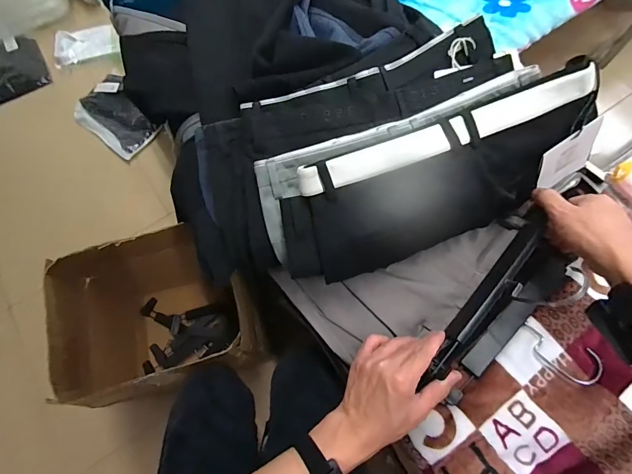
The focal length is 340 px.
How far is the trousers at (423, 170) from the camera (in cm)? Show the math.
Edge pixels: (283, 238), (596, 113)
Real size ≈ 42.8 cm
Size in pixels = √((596 − 283)² + (238 − 113)²) = 337 px
Depth = focal length × real size / size in pixels = 340 × 42.8 / 337 = 43.2 cm
